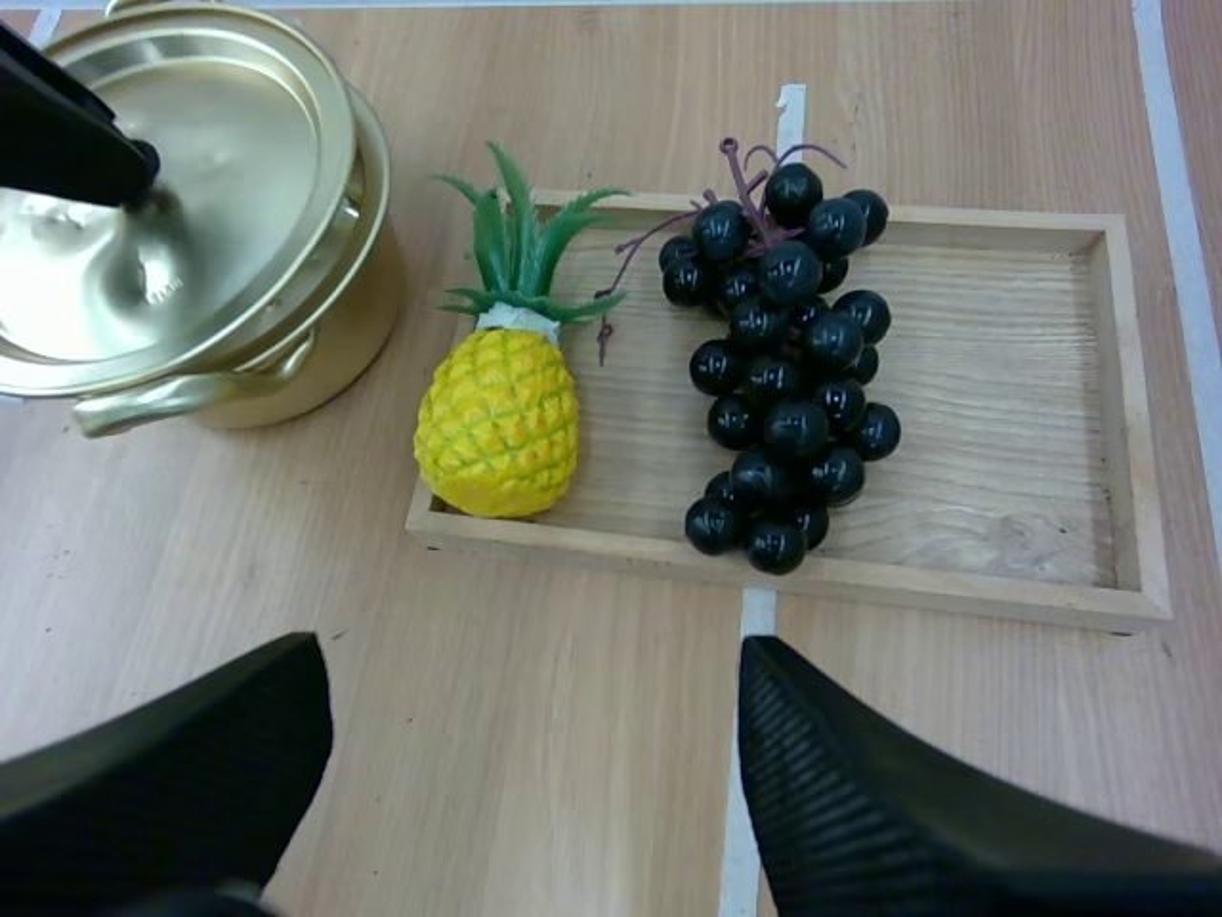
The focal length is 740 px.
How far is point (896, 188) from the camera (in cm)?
33.4
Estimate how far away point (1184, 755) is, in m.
0.241
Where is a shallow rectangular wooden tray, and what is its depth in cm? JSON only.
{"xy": [1012, 507], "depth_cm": 26.8}
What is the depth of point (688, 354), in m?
0.306
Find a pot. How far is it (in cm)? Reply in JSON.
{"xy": [231, 297], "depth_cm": 24.8}
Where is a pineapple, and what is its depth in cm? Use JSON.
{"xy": [499, 409], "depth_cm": 24.2}
